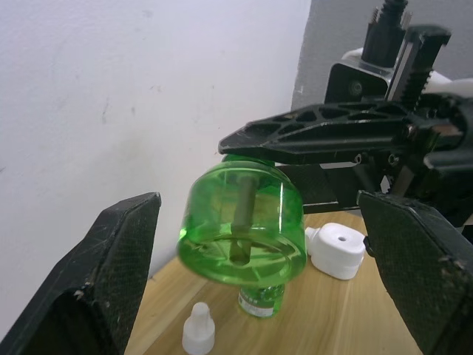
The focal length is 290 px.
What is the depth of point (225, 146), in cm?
11.3
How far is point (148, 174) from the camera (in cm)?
29.5
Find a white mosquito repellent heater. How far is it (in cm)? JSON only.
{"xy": [336, 249], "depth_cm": 33.9}
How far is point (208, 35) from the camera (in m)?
0.336
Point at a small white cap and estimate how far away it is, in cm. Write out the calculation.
Position in the image: (198, 336)
Edges: (183, 328), (214, 328)
Span in the image = 214 - 183 = 31 px
Actual span ~ 2.6 cm
Depth = focal length * actual span / span in the image = 290 * 2.6 / 31 = 24.3 cm
